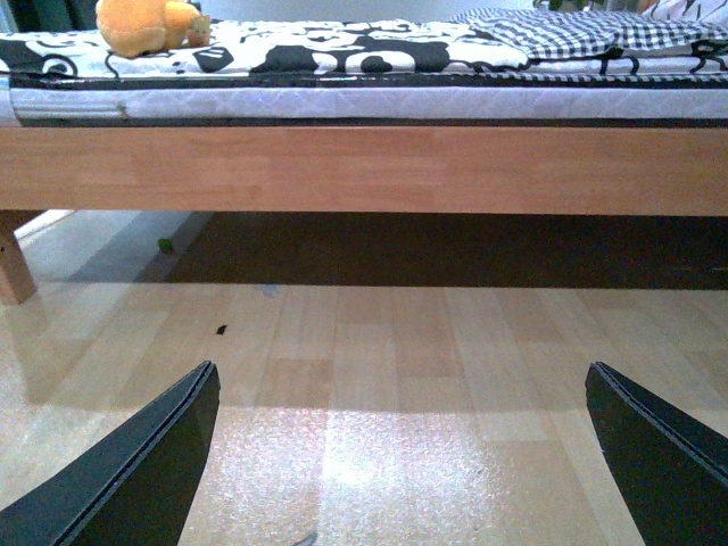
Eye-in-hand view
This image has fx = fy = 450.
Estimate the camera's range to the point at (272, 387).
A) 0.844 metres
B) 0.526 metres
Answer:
A
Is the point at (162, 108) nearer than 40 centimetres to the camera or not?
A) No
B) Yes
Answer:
A
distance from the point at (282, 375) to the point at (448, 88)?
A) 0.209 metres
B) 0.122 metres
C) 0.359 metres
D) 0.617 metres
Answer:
D
